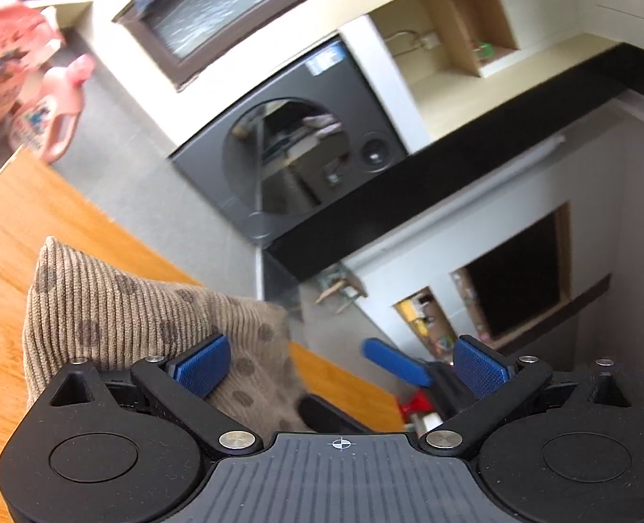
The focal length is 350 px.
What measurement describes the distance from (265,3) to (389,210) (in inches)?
44.73

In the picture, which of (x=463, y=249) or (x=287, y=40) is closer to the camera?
(x=287, y=40)

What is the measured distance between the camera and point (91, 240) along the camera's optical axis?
0.189 metres

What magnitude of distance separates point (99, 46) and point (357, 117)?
45.64 inches

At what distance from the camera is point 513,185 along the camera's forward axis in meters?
2.247

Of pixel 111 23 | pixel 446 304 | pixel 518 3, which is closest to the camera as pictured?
pixel 111 23

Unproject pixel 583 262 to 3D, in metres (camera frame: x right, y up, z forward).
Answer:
(2.669, -0.035, 2.882)

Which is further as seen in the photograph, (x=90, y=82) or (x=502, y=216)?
(x=502, y=216)

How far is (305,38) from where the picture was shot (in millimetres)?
1171

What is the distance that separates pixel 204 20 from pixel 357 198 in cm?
106.5

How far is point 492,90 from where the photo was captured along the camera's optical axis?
1.543 meters

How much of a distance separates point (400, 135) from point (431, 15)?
3.342 feet

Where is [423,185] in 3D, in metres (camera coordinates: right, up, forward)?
(0.500, 0.373, 1.661)

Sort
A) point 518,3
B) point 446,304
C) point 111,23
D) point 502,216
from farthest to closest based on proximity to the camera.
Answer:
point 446,304
point 502,216
point 518,3
point 111,23

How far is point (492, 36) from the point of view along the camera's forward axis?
168.3cm

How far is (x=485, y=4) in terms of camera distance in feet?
4.869

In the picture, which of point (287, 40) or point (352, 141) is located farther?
point (352, 141)

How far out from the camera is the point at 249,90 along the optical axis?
1.271 metres

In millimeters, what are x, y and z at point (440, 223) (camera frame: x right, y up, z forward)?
(828, 266, 2369)

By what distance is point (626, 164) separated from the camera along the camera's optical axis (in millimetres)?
2134

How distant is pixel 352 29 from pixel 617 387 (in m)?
1.422

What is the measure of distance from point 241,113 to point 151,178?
429 millimetres

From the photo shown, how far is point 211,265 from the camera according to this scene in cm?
131.2
